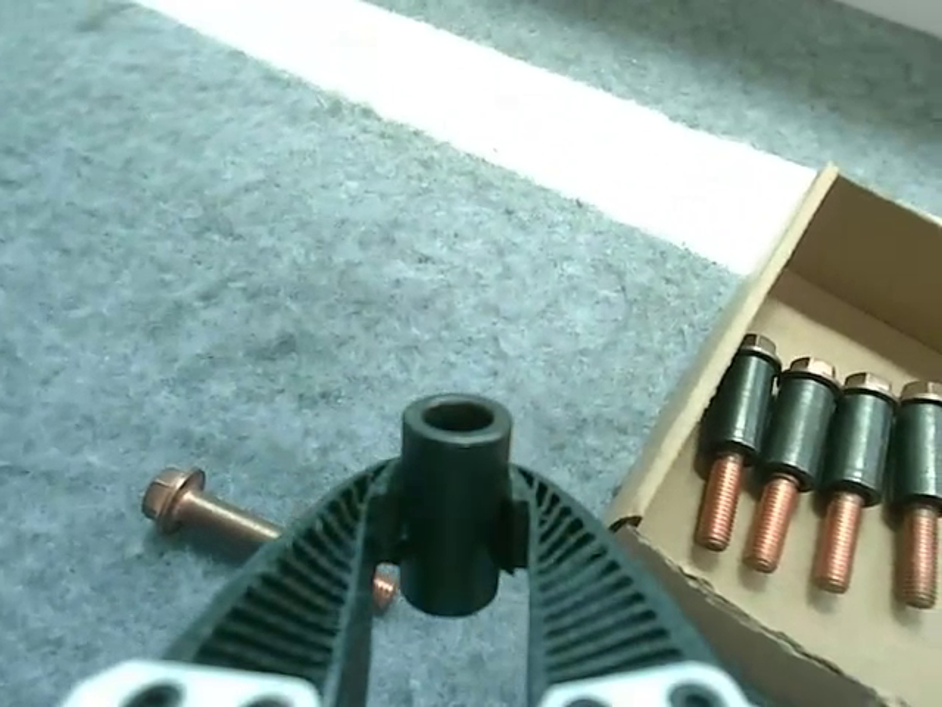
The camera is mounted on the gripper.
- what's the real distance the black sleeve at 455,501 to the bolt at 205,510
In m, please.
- approximately 0.114 metres
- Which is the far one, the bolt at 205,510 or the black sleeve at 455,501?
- the bolt
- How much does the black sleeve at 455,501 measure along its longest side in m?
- approximately 0.038 metres
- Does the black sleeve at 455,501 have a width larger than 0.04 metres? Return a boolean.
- false
